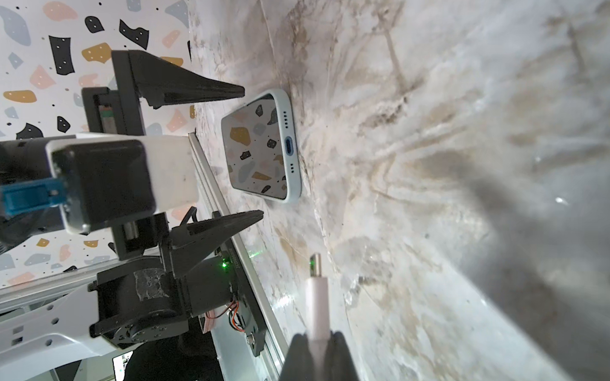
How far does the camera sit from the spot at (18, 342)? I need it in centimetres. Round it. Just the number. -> 29
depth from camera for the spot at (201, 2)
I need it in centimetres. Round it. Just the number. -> 34
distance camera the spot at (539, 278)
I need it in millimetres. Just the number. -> 77
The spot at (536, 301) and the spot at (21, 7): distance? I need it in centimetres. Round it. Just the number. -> 61
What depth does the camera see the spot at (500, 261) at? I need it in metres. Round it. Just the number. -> 0.09
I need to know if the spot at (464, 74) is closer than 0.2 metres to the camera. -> Yes.
